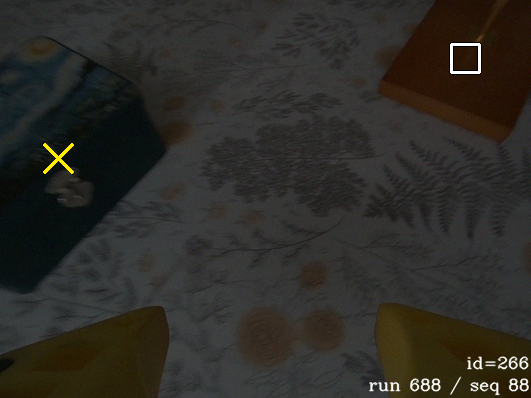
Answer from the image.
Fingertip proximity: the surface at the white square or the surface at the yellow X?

the surface at the yellow X

